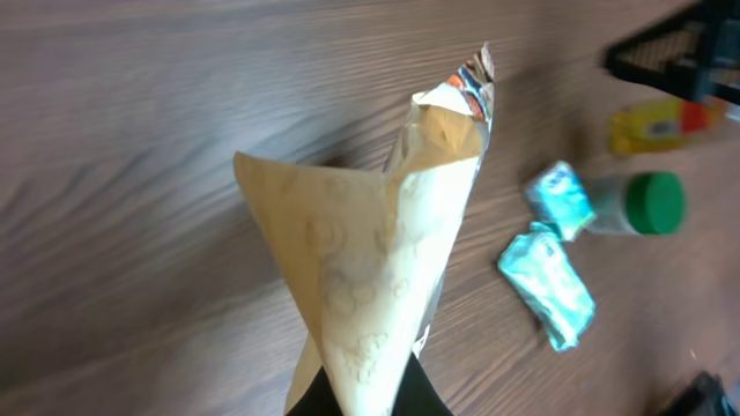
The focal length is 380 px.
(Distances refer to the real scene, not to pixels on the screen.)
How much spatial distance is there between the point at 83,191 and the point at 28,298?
0.074 metres

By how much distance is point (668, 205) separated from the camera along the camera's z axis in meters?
0.375

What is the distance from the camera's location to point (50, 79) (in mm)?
240

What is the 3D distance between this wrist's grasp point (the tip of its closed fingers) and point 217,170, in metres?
0.227

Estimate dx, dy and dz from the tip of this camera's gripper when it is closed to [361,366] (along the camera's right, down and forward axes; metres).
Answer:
(-0.001, -0.007, -0.031)

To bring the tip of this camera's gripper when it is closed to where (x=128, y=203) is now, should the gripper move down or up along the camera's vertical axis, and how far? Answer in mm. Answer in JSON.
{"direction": "up", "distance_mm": 37}

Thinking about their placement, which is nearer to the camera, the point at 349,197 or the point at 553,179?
the point at 349,197

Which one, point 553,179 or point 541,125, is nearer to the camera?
point 553,179

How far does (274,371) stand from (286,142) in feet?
0.600

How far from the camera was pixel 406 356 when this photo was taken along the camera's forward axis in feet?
0.223

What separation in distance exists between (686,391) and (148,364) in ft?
2.246

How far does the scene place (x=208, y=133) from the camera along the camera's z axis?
0.279 m

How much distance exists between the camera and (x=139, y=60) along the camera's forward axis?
0.260 metres

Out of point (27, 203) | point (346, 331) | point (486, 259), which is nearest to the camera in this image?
point (346, 331)

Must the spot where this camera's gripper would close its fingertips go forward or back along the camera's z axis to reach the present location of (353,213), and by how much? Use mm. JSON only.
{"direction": "back", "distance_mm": 25}

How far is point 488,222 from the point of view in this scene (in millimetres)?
387

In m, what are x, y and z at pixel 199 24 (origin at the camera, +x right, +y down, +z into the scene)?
(-0.128, -0.137, 0.277)

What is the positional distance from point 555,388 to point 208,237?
0.407 metres

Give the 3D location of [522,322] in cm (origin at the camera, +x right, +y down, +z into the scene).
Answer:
(16.3, 12.3, 40.5)

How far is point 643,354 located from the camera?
0.495 metres

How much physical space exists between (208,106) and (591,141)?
16.78 inches

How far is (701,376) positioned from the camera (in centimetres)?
55.1

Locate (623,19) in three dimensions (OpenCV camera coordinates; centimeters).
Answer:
(32.7, -24.7, 48.1)

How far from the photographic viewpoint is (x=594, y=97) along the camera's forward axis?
1.496ft

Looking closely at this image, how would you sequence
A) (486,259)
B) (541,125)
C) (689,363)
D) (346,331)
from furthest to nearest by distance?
(689,363) → (541,125) → (486,259) → (346,331)

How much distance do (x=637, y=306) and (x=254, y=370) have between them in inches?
19.03

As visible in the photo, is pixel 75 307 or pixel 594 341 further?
pixel 594 341
